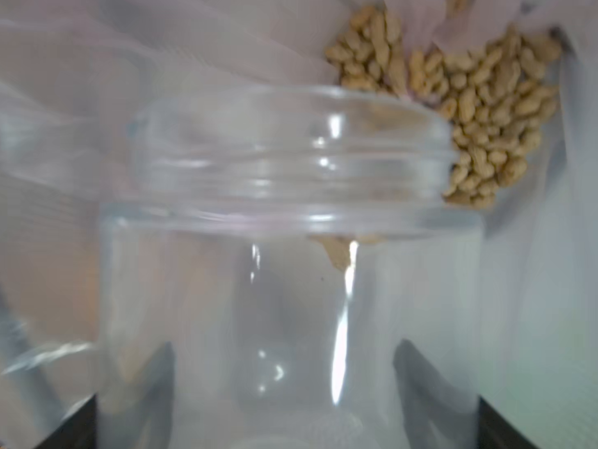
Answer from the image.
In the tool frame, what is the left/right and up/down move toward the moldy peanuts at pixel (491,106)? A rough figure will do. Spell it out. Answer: seventeen centimetres to the right / five centimetres up
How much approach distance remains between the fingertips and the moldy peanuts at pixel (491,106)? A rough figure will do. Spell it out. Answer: seventeen centimetres
